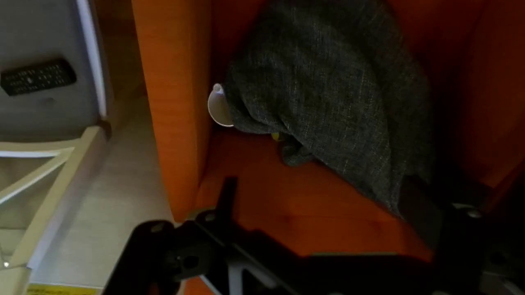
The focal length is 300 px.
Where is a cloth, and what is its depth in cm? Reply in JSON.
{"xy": [324, 73], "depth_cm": 53.5}
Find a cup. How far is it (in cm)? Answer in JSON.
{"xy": [218, 108], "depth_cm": 62.4}
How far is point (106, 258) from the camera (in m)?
0.698
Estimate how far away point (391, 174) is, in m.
0.555
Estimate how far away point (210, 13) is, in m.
0.563
